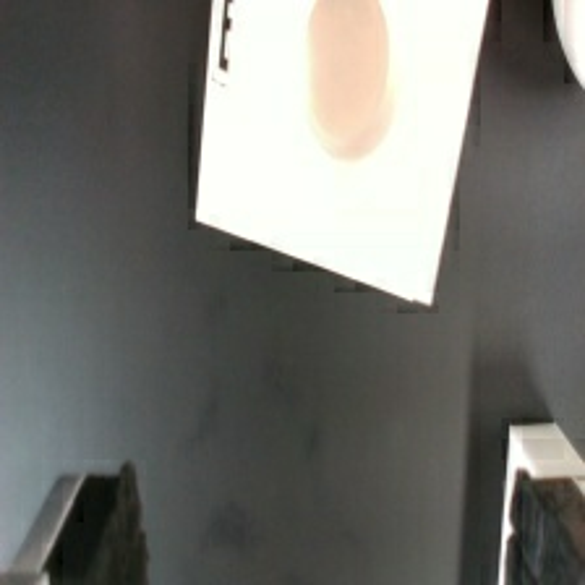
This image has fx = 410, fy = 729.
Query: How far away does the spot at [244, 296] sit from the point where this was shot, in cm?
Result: About 17.1 cm.
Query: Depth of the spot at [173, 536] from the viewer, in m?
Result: About 0.189 m.
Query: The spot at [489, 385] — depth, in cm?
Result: About 17.8 cm.
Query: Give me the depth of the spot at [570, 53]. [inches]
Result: About 5.1 in.
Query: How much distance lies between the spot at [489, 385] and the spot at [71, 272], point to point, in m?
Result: About 0.177 m.
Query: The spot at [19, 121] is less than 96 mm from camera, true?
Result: No.
